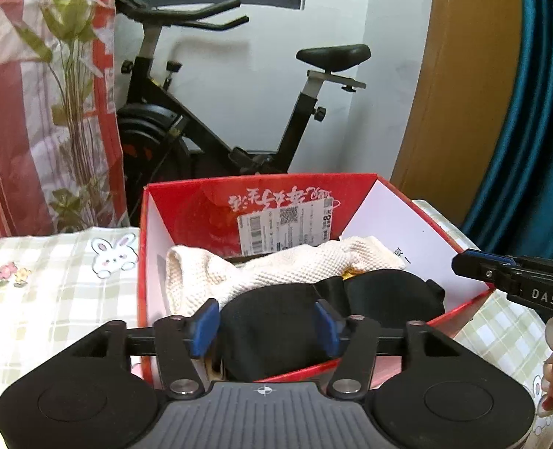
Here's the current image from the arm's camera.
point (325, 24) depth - 94 centimeters.
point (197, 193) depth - 30 centimeters.
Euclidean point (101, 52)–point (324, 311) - 87 centimeters.
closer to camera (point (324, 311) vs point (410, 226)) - Point (324, 311).
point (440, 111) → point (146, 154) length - 97 centimeters.
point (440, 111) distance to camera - 58 centimeters.
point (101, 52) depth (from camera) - 56 centimeters.
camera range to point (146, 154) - 93 centimeters.
